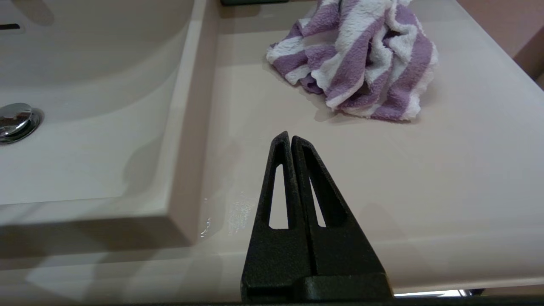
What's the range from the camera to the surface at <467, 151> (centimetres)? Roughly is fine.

Approximately 24 centimetres.

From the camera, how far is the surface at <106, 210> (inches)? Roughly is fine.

Approximately 7 inches.

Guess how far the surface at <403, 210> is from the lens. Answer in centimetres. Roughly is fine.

Approximately 22 centimetres.

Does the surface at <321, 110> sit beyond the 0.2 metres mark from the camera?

Yes.

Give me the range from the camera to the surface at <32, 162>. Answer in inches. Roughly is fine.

Approximately 13 inches.

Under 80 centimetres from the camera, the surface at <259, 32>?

Yes.

